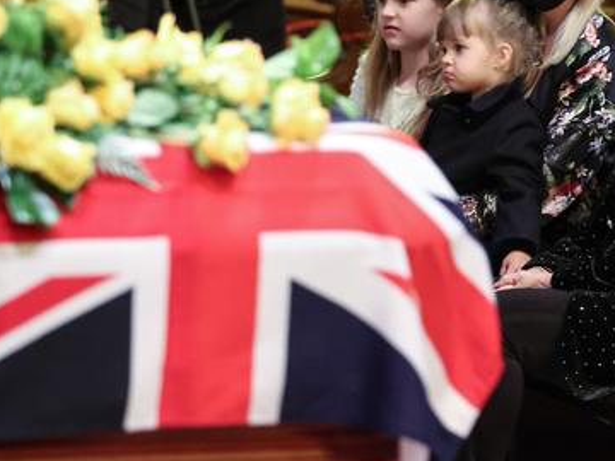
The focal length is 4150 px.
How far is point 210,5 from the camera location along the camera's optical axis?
879cm

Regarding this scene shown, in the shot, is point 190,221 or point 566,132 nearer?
point 190,221

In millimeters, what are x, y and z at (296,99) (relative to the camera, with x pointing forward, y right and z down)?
(4632, -12, -146)

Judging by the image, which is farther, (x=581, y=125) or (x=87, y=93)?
(x=581, y=125)

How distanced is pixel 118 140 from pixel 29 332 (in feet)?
0.92

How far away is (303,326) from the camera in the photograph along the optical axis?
14.7 ft

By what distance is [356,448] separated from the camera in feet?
15.3

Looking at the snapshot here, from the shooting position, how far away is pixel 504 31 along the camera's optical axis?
29.3 feet

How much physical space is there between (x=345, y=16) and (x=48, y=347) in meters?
10.6

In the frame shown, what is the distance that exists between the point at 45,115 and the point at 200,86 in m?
0.40

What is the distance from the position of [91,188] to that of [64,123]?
0.09 metres

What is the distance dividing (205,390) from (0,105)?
37 centimetres

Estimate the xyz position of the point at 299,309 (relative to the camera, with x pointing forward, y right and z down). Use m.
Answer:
(4.48, -0.01, 0.09)

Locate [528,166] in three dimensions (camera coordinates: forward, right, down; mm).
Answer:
(8724, 465, -135)

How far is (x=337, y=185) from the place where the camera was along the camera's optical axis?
4543 mm

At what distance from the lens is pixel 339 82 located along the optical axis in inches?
477

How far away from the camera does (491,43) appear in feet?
29.2

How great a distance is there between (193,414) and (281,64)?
632 millimetres

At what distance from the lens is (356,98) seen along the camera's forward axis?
32.2ft

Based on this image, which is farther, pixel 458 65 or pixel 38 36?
pixel 458 65

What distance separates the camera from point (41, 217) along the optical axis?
4.33 metres
